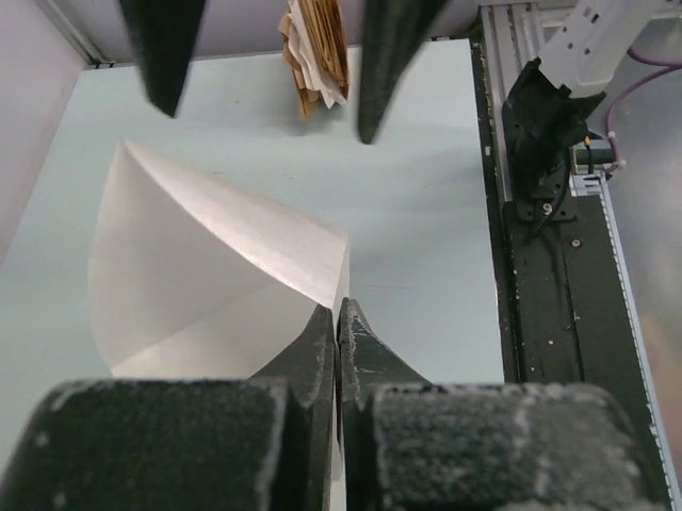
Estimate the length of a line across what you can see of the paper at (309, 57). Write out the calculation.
True size: about 8.7 cm
Opposite edges: (285, 61), (346, 53)
Size in pixels = sqrt((346 - 285)^2 + (61 - 53)^2) = 62 px
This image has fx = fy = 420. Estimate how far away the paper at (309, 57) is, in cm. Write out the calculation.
Depth = focal length * true size / size in pixels = 420 * 8.7 / 62 = 58.9 cm
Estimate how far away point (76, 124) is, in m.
0.713
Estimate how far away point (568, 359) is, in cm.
45.5
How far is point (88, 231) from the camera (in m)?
0.615
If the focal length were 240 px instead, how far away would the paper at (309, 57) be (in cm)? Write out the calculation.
Depth = focal length * true size / size in pixels = 240 * 8.7 / 62 = 33.7 cm
